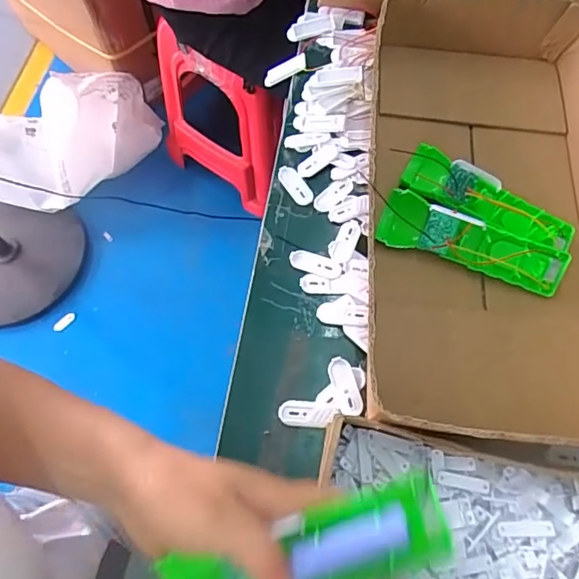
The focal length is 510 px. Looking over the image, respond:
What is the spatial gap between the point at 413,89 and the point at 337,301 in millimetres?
241

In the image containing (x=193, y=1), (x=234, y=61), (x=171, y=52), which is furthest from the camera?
(x=171, y=52)

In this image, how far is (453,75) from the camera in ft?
1.690

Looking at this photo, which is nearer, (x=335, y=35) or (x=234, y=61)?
(x=335, y=35)

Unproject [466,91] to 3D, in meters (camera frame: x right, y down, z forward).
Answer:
(0.188, -0.211, 0.510)

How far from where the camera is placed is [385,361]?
45.8cm

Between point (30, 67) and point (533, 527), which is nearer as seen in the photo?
point (533, 527)

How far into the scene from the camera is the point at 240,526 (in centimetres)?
28.7

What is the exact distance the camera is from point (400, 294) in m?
0.450

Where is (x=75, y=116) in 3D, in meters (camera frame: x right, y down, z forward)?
(-0.483, -0.397, 1.139)

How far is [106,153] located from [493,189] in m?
1.008

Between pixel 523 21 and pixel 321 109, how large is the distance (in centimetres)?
22.9

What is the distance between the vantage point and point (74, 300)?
122.9cm

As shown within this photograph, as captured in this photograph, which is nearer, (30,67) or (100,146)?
(100,146)

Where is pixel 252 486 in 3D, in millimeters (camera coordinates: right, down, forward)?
(-20, 109, 304)

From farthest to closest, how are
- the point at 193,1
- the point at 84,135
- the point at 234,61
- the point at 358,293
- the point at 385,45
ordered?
the point at 84,135 > the point at 234,61 > the point at 193,1 > the point at 385,45 > the point at 358,293

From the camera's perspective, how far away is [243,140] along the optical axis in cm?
110.9

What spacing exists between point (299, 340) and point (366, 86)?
28.8 centimetres

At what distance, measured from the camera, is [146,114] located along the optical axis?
1.278 m

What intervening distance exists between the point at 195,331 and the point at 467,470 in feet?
2.786

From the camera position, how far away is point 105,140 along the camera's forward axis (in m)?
1.199

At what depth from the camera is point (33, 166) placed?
1.222 meters

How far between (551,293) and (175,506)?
0.351 m
